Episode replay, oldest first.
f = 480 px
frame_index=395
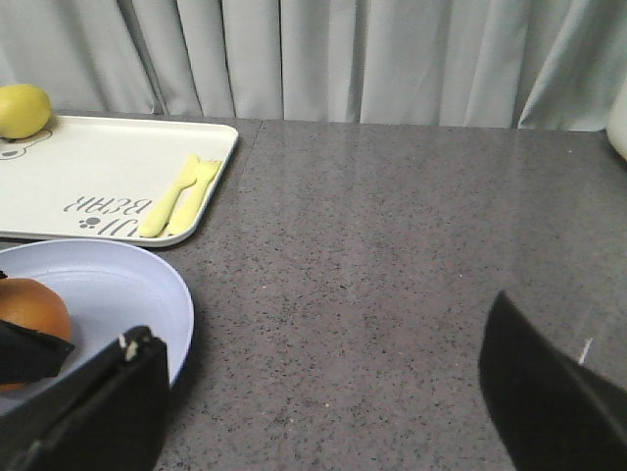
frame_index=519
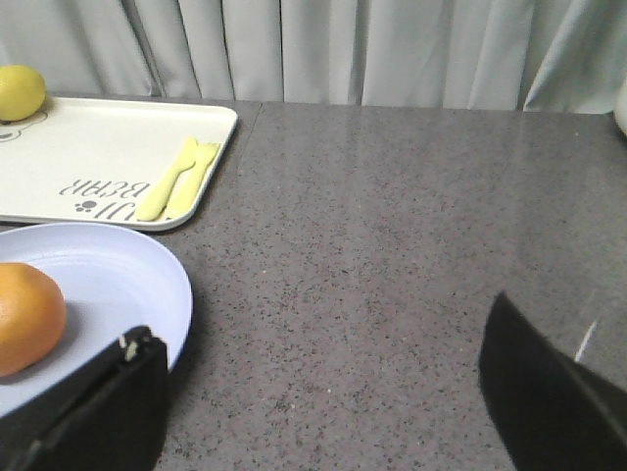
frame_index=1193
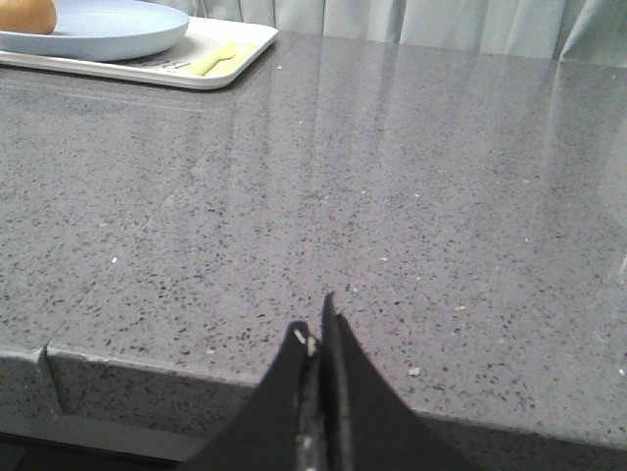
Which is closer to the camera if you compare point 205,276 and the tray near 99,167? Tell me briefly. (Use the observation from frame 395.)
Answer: Point 205,276 is closer.
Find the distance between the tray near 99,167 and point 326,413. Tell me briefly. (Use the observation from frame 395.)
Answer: Around 41.0 cm.
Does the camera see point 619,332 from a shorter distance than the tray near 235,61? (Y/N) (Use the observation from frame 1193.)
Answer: Y
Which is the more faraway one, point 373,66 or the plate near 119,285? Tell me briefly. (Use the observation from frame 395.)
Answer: Point 373,66 is the more distant one.
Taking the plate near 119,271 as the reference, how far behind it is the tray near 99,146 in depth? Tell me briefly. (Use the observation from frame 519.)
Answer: Roughly 17.6 cm.
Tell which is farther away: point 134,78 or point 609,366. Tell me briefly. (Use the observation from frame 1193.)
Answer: The more distant is point 134,78.
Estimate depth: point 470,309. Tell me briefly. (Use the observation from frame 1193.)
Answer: 21.9 cm or so.
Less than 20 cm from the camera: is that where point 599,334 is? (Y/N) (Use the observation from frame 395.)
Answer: N
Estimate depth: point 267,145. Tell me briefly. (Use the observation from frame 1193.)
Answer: Its depth is about 35.5 cm.
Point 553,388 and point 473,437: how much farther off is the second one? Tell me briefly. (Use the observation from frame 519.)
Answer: About 20.4 cm.
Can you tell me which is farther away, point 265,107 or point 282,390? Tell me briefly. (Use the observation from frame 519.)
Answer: point 265,107
